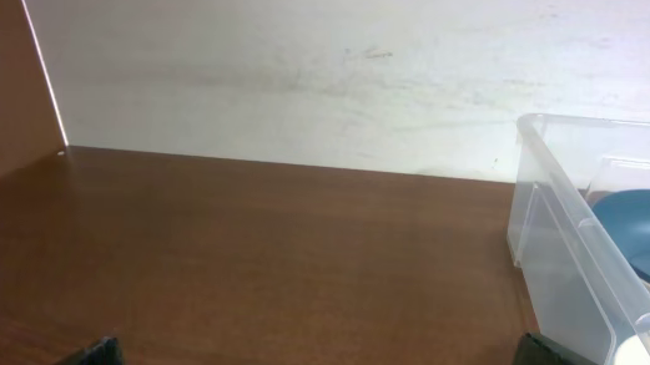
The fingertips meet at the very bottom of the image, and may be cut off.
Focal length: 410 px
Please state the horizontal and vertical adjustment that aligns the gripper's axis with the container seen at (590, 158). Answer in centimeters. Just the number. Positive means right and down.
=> (28.2, 6.3)
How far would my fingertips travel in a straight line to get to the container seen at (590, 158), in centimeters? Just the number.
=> 44.5
